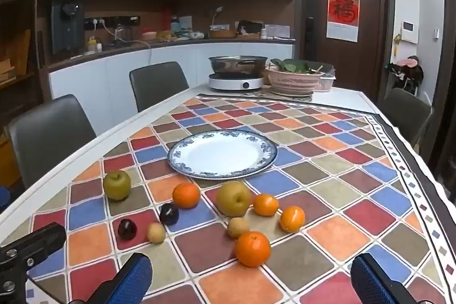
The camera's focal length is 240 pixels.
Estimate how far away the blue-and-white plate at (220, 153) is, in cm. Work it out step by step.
Actual size ≈ 21.4 cm
Edge pixels: (168, 157), (277, 152)
Size in pixels = √((277 - 168)² + (157 - 152)²) = 109 px
Depth = focal length × actual size / size in pixels = 240 × 21.4 / 109 = 47.1 cm
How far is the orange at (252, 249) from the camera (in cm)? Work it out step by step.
Actual size ≈ 3.9 cm
Edge pixels: (252, 231), (252, 267)
Size in pixels = 267 - 231 = 36 px
Depth = focal length × actual size / size in pixels = 240 × 3.9 / 36 = 26.0 cm
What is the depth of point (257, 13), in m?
1.942
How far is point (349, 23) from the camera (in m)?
1.947
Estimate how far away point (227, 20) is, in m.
2.026
